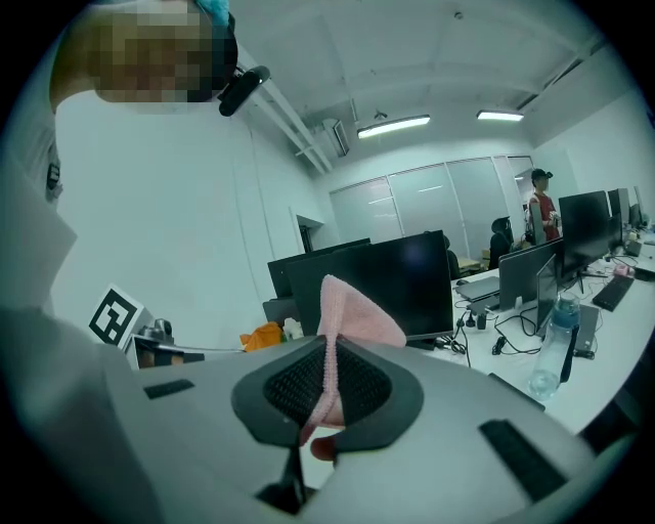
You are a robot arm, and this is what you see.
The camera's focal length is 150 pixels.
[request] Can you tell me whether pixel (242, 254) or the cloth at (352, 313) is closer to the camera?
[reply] The cloth at (352, 313) is closer.
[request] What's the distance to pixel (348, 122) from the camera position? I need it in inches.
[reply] Roughly 91.1 inches from the viewpoint.
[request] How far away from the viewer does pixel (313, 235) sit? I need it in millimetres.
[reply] I'd estimate 3110 millimetres.
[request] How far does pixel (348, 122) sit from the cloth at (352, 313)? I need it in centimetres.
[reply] My estimate is 343.4 centimetres.
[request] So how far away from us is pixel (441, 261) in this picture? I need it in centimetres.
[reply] About 37.9 centimetres.
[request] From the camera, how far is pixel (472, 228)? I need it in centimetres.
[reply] Estimated at 224.6 centimetres.
